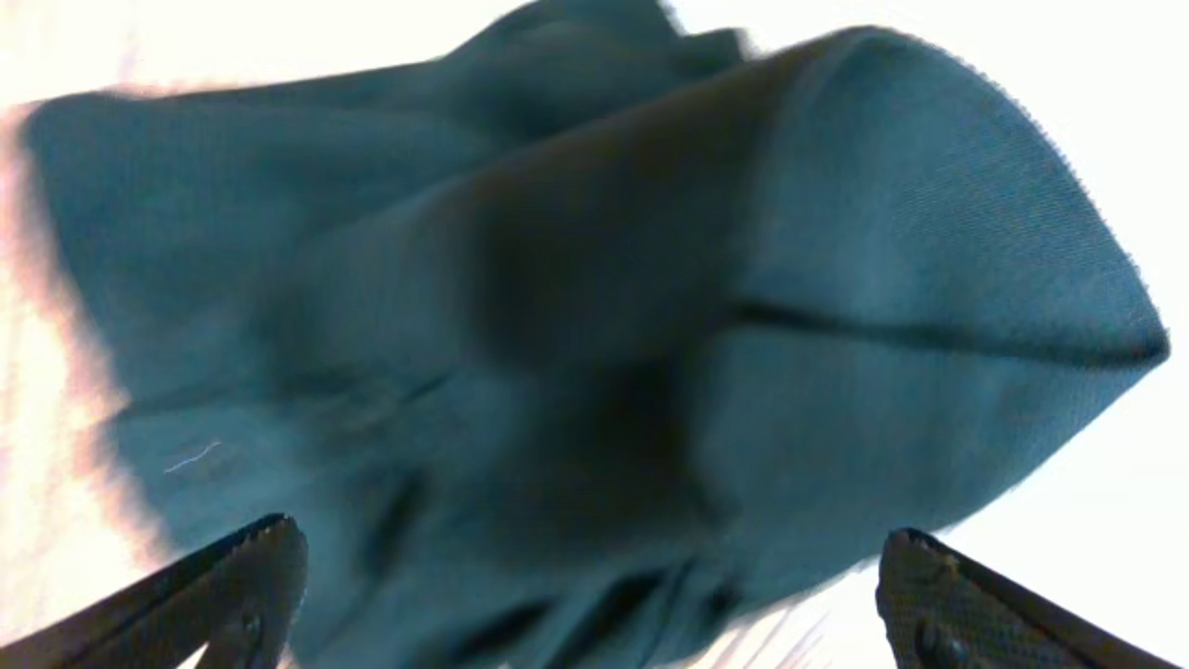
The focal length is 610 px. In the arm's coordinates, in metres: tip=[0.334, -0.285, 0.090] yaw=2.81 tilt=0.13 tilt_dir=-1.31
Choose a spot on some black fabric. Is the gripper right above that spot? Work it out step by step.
Black fabric: pixel (608, 309)
Where the gripper would land: (617, 338)
Error right in the image ≈ -0.002 m
Error up in the image ≈ 0.010 m
Image right, in the arm's axes = (cos(yaw), sin(yaw)) = (cos(2.81), sin(2.81)) = (-0.946, 0.326)
Image up, in the arm's axes = (-sin(yaw), cos(yaw)) = (-0.326, -0.946)
Move = error right · image right + error up · image up = -0.002 · (-0.946, 0.326) + 0.010 · (-0.326, -0.946) = (-0.001, -0.010) m
Target = tip + move = (0.334, -0.285) + (-0.001, -0.010) = (0.333, -0.295) m
Length of the move = √((-0.001)² + (-0.010)²) = 0.010 m
Lined up (within 0.02 m)? 0.010 < 0.02, so yes
